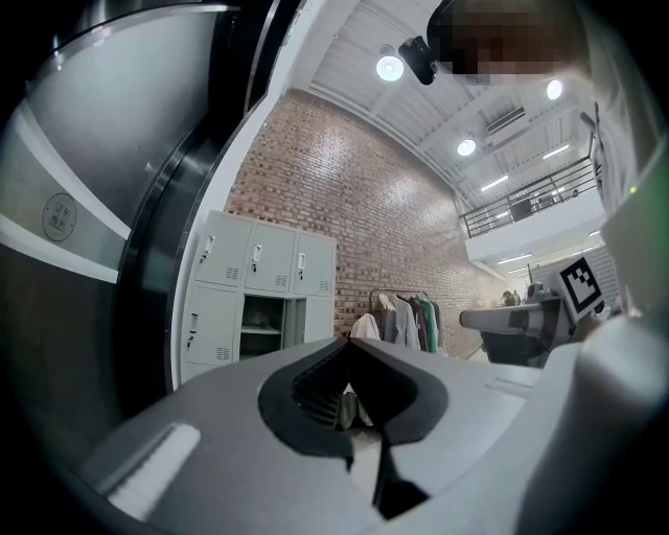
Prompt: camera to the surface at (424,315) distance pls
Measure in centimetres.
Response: 136.3 cm

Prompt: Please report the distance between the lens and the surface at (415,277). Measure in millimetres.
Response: 1957 mm

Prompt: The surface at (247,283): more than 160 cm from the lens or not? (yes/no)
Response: No

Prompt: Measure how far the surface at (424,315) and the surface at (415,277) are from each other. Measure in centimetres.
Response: 69.8 cm

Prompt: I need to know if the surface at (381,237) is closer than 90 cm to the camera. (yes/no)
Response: No

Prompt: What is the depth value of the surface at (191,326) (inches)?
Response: 23.3 in

